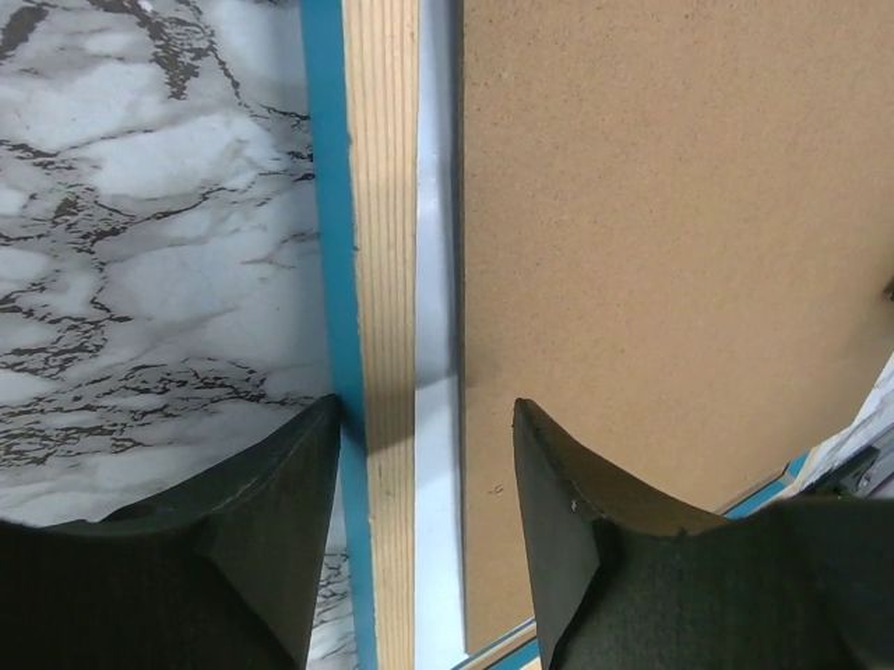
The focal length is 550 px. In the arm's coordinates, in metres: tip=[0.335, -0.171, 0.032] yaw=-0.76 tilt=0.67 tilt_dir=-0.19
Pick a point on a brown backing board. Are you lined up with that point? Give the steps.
Brown backing board: pixel (678, 161)
Spot straight below the gripper: (421, 405)
Offset right in the picture ≈ 0.095 m
Offset up in the picture ≈ 0.054 m
Picture right, in the arm's axes = (cos(yaw), sin(yaw)) = (cos(-0.76), sin(-0.76)) = (0.725, -0.689)
Picture up, in the arm's axes = (-sin(yaw), cos(yaw)) = (0.689, 0.725)
Move = offset right × picture right + offset up × picture up = 0.095 × (0.725, -0.689) + 0.054 × (0.689, 0.725) = (0.106, -0.026) m
Goal = tip + move = (0.335, -0.171) + (0.106, -0.026) = (0.441, -0.197) m
Length of the move = √(0.106² + (-0.026)²) = 0.109 m
Lined up (within 0.02 m)? 0.109 ≥ 0.02, so no
